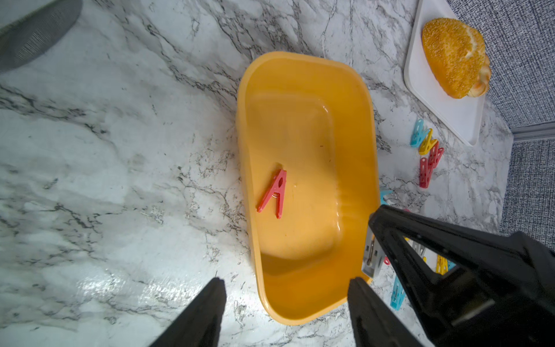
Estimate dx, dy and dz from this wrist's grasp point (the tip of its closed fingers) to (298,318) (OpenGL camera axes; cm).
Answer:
(1.5, -7.6, -8.9)

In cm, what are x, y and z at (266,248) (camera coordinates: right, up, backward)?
(-1.9, -8.1, -23.4)

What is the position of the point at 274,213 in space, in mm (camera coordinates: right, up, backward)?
(-10, -43, -238)

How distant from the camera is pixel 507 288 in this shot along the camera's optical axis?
0.09m

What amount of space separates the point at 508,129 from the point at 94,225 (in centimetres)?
98.6

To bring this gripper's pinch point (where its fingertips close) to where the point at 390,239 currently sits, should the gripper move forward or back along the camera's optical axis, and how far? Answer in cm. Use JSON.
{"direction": "forward", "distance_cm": 4.5}

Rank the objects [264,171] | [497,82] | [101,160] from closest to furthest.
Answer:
[101,160] → [264,171] → [497,82]

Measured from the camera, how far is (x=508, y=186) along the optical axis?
23.78 inches

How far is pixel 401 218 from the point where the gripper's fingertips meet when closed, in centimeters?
10.1

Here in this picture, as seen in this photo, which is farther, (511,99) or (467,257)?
(511,99)

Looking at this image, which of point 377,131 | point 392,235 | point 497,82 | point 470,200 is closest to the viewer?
point 392,235

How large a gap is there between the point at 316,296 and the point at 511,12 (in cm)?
65.3

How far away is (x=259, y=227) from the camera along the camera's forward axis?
0.751ft

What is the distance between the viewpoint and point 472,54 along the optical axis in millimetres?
365

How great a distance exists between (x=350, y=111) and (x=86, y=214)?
0.29m

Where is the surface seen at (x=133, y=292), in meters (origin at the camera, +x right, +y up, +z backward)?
(-0.137, -0.099, -0.178)

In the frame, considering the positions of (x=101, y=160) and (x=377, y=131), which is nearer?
(x=101, y=160)

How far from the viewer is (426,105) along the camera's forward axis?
14.98 inches

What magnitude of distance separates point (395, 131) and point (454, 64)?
183 mm

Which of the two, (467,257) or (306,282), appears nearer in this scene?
(467,257)

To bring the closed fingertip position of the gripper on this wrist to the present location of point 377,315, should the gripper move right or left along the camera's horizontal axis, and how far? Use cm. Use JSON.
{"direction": "right", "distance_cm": 3.3}

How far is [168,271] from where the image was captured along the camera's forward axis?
0.625 ft

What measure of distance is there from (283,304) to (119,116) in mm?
226

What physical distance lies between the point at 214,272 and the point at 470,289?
20.9 cm

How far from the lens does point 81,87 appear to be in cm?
16.0

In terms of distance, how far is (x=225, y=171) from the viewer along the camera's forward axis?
0.21 m

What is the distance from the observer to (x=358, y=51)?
0.30 metres
